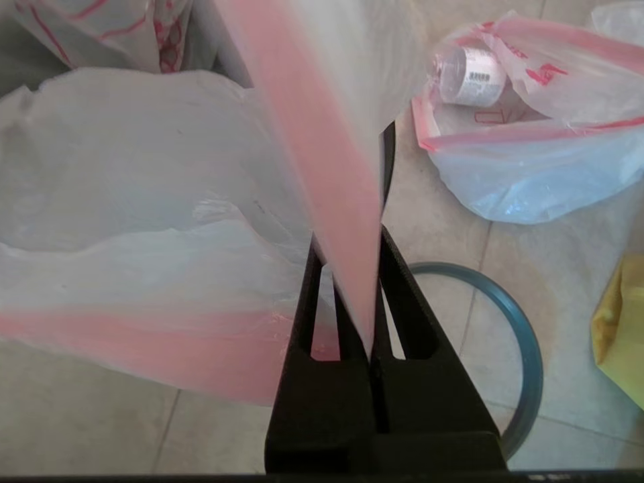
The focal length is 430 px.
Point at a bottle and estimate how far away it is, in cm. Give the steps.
Pixel: (470, 71)
Opposite edges: (437, 72), (507, 81)
Span in the image = sqrt((507 - 437)^2 + (81 - 72)^2) = 71 px
True span ≈ 7.7 cm
Depth = focal length * true span / span in the image = 430 * 7.7 / 71 = 46.6 cm
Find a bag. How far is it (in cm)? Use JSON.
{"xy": [610, 111], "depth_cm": 36.7}
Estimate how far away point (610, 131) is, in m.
0.34
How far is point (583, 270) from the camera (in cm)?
53.8
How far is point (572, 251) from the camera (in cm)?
54.0
